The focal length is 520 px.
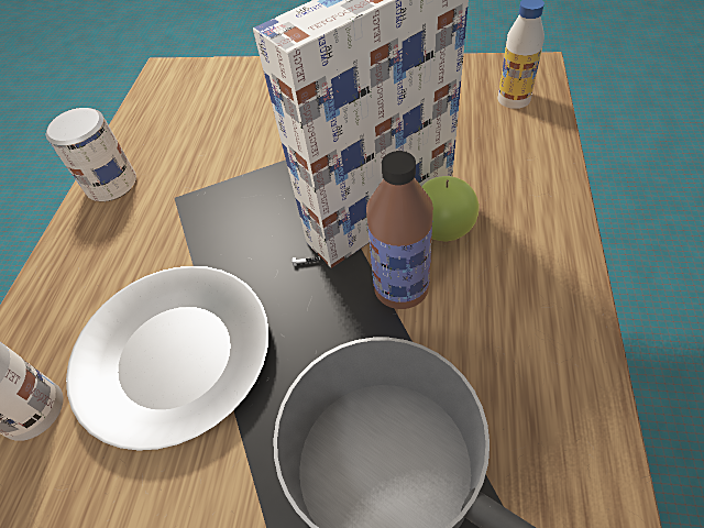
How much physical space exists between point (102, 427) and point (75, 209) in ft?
1.158

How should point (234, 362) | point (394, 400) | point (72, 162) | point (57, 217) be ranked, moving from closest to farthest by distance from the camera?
point (394, 400)
point (234, 362)
point (72, 162)
point (57, 217)

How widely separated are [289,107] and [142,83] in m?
0.575

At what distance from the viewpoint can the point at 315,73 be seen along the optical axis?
433 millimetres

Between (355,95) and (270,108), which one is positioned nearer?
(355,95)

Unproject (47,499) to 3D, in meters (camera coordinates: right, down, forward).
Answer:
(-0.291, 0.225, 0.498)

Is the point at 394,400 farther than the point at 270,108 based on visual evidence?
No

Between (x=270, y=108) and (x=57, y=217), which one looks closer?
(x=57, y=217)

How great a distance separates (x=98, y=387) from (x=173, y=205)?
0.897ft

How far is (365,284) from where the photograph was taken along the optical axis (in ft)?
2.013

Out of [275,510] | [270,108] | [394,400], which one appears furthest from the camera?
[270,108]

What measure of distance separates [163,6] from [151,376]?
2374 millimetres

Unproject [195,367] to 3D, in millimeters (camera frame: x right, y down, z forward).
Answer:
(-169, 112, 563)

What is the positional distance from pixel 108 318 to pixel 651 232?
1.362 meters

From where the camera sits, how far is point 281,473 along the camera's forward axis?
0.400 meters

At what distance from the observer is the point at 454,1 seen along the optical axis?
19.06 inches

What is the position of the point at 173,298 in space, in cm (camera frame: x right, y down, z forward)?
(-21.1, 4.1, 61.6)

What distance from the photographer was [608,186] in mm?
1516

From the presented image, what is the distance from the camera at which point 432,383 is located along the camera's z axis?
490mm

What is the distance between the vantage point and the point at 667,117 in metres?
1.669

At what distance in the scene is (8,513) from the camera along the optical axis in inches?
19.44

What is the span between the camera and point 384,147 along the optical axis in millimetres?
552

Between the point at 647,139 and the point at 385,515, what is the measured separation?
5.188ft
